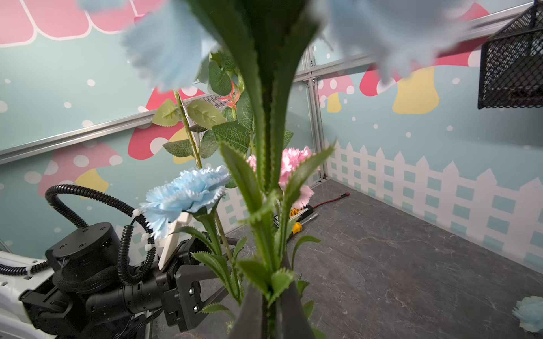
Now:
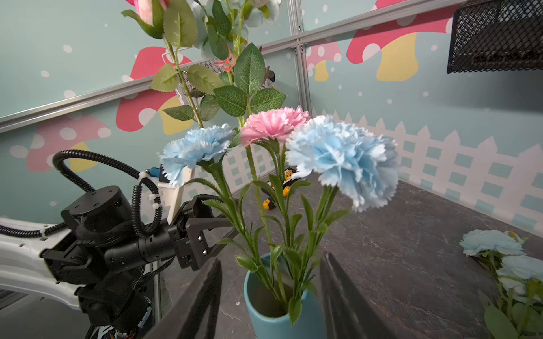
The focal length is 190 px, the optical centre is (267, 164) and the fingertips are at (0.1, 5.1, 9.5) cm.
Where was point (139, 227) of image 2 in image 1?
[125, 274]
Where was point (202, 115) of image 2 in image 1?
[202, 151]
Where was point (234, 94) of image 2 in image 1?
[235, 131]
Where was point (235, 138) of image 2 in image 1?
[232, 181]
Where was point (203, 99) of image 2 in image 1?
[205, 134]
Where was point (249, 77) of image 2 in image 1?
[253, 113]
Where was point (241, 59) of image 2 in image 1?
[245, 94]
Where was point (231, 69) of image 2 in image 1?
[234, 105]
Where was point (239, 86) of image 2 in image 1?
[241, 123]
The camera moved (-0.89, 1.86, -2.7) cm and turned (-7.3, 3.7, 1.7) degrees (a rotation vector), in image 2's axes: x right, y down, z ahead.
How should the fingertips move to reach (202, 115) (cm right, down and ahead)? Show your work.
Match in image 1: (202, 151)
Lens distortion: small
With the camera's turn undone = (202, 151) rotated by (7.3, -3.7, -1.7) degrees = (186, 128)
Parallax in x = 186 - 202 = -16 px
Pixels from centre = 186 - 267 = -81 px
Depth = (focal length * move right - pixels from centre * move ahead) / parallax = (190 * (-0.89) - (-81) * (-2.7)) / (-16) = (-169.1 - 218.7) / (-16) = -387.8 / (-16) = 24.2 cm
Right of the camera ~ -8.2 cm
Down from the camera ~ -5.8 cm
Offset = (right, down, depth) - fingertips = (-8.2, -5.8, 24.2) - (0.1, 5.1, 9.5) = (-8.3, -10.9, 14.7) cm
Would closing now pinch that exact spot? no
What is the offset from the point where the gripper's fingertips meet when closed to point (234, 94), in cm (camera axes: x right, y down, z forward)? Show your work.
Match in image 1: (235, 131)
Lens distortion: small
With the camera's turn undone = (235, 131) rotated by (7.3, -3.7, -1.7) degrees = (220, 106)
Parallax in x = 220 - 234 = -14 px
Pixels from centre = 220 - 267 = -47 px
Depth = (focal length * move right - pixels from centre * move ahead) / parallax = (190 * (-0.89) - (-47) * (-2.7)) / (-14) = (-169.1 - 126.9) / (-14) = -296 / (-14) = 21.1 cm
Right of the camera ~ -3.6 cm
Down from the camera ~ -7.3 cm
Offset = (right, down, depth) - fingertips = (-3.6, -7.3, 21.1) - (0.1, 5.1, 9.5) = (-3.7, -12.4, 11.6) cm
Would closing now pinch that exact spot? no
